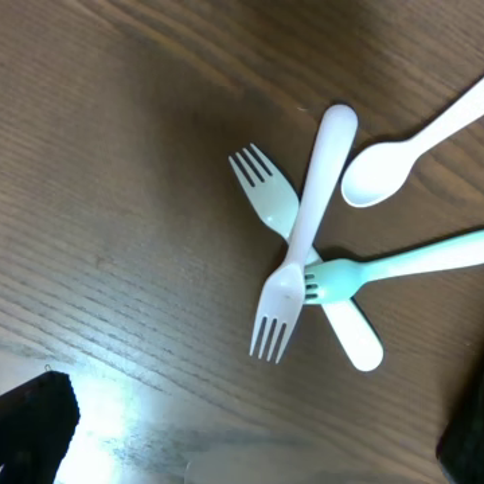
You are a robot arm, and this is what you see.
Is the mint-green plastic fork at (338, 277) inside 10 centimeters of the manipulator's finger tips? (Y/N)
N

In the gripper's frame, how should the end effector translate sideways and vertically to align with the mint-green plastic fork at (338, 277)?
4.0 centimeters right; 6.4 centimeters down

